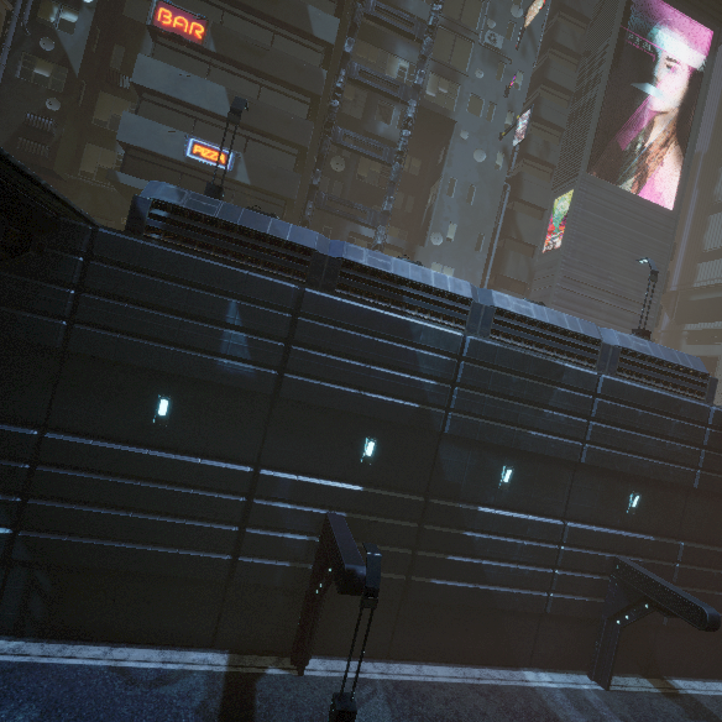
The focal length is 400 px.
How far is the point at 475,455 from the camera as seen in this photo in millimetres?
14438

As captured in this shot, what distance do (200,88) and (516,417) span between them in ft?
73.5

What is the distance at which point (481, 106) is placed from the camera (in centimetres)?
2797

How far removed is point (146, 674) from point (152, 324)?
9941mm

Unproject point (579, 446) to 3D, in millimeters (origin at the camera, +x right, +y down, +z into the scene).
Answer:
(8551, 3381, 15173)

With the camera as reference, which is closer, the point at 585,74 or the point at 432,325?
the point at 432,325

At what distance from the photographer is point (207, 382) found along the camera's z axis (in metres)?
12.3

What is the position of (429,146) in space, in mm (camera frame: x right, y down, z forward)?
(5358, -16571, 30977)

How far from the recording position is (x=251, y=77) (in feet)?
72.1

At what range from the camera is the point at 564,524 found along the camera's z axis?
15276mm

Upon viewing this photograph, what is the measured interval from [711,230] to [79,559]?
64371 mm

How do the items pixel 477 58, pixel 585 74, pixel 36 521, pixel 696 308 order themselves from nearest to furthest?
pixel 36 521, pixel 477 58, pixel 585 74, pixel 696 308

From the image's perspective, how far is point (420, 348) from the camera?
13926mm

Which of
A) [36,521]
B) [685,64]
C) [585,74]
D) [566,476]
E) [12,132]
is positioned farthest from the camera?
[685,64]

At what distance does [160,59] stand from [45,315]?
17.1 metres

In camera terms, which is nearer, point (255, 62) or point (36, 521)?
point (36, 521)

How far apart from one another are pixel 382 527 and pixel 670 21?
3479 inches

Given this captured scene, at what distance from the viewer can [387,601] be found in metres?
13.8

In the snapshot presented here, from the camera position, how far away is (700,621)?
12.3 meters

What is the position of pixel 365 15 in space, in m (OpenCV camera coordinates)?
(0.30, -20.66, 24.26)

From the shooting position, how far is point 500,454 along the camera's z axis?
1466 centimetres

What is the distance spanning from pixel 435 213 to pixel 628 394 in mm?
17205

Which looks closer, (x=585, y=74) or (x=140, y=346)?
(x=140, y=346)
